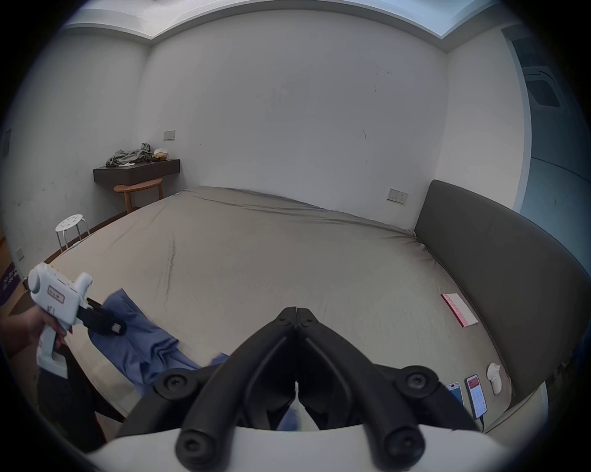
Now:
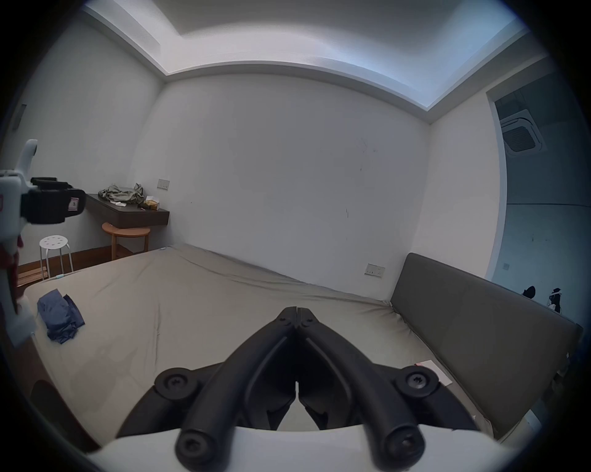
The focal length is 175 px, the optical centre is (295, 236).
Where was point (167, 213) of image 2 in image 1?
[178, 161]
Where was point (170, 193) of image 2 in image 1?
[177, 142]
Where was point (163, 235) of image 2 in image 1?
[176, 182]
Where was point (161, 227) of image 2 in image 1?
[173, 176]
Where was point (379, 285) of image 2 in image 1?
[402, 212]
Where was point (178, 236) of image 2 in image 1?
[191, 180]
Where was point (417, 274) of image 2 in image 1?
[442, 203]
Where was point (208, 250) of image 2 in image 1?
[223, 188]
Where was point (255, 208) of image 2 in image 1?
[267, 137]
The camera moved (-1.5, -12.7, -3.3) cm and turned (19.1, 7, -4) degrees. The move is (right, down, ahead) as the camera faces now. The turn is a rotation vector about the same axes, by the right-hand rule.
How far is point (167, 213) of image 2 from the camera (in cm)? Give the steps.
Same point in image 1: (178, 161)
Lens distortion: too large to triangulate
Depth by eye ≈ 143.6 cm
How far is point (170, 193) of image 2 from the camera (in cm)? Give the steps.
Same point in image 1: (177, 142)
Lens distortion: too large to triangulate
Depth by eye ≈ 143.9 cm
